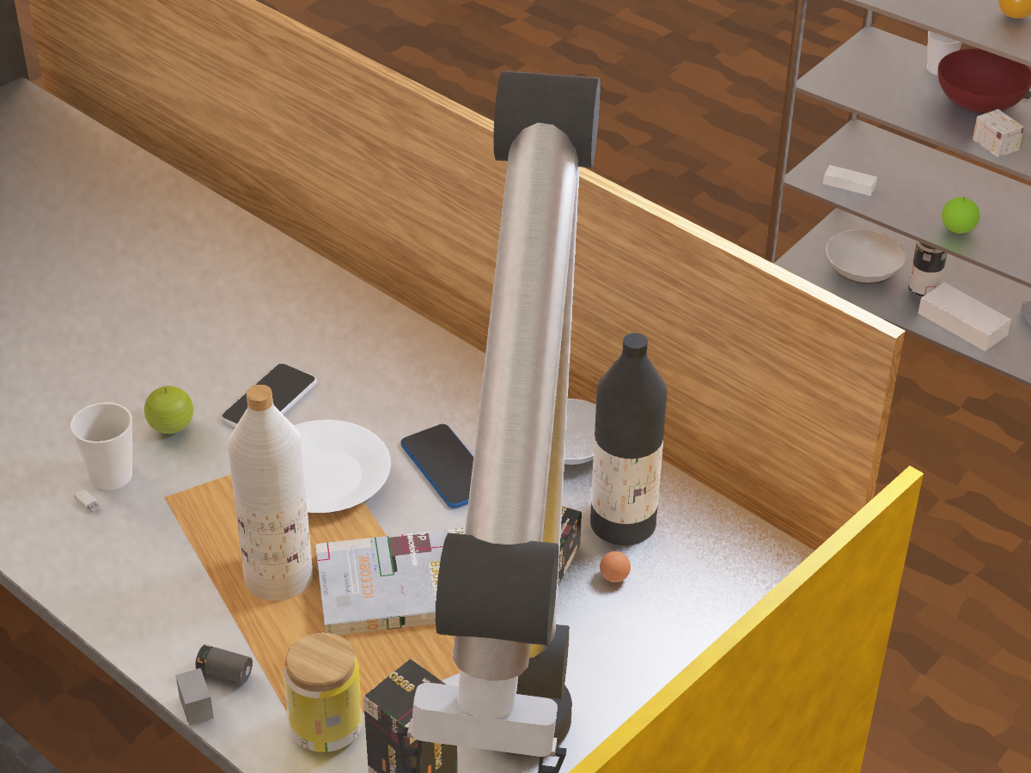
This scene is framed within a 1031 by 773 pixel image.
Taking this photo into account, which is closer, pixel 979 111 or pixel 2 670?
pixel 2 670

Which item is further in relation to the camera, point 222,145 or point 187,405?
point 222,145

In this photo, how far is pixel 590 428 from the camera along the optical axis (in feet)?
8.459

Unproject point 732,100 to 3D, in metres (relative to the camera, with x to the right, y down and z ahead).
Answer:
(0.544, -0.717, 4.624)

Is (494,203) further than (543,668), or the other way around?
(494,203)

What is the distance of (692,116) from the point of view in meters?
4.567

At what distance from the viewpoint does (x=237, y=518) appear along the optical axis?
2277mm

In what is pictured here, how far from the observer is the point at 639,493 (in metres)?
2.361

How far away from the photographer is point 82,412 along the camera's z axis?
2.465m

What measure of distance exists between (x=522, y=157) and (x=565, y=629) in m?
0.634

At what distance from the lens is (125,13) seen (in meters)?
3.048

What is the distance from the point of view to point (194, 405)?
2622 mm

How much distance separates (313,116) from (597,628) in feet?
3.183

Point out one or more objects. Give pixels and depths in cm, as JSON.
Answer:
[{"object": "ball", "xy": [615, 566], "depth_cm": 234.3}, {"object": "book", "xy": [380, 581], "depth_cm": 233.5}]

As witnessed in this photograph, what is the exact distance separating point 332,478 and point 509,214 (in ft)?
2.938

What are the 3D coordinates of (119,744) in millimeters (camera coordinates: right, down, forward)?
(-660, 597, 3072)

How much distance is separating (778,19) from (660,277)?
8.800 feet

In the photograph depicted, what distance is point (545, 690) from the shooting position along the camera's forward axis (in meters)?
2.093
